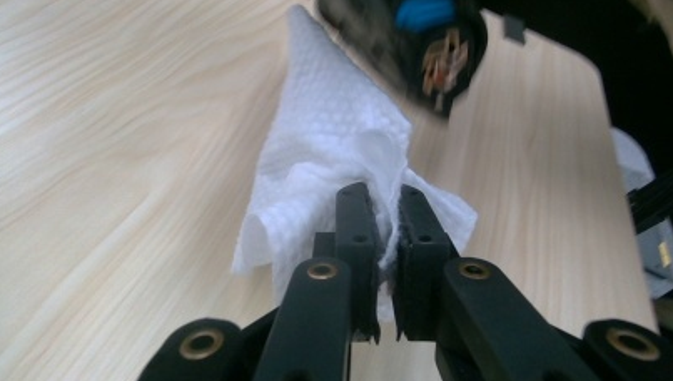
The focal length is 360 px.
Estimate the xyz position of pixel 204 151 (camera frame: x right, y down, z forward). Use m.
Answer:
(-0.059, -0.017, 0.161)

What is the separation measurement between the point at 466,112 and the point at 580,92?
13.7 centimetres

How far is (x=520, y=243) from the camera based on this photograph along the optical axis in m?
0.179

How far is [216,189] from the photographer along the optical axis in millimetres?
151

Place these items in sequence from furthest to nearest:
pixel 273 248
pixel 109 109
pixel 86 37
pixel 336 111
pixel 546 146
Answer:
pixel 546 146
pixel 86 37
pixel 109 109
pixel 336 111
pixel 273 248

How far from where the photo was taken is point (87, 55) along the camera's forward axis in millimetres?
175

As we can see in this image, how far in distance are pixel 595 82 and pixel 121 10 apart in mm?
369

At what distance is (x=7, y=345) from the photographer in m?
0.104

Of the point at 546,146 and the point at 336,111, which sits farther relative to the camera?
the point at 546,146

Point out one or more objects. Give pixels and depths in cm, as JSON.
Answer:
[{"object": "blurred car", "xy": [406, 32], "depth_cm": 8.8}, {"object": "wipe", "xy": [331, 147], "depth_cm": 12.1}]

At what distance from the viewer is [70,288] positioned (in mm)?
116

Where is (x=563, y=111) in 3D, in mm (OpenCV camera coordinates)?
(173, -60, 270)

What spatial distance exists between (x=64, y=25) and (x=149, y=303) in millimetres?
156

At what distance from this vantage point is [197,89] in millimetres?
181

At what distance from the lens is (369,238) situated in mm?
77

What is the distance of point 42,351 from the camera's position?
4.12 inches

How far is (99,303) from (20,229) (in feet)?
0.127

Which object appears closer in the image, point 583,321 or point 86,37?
point 583,321
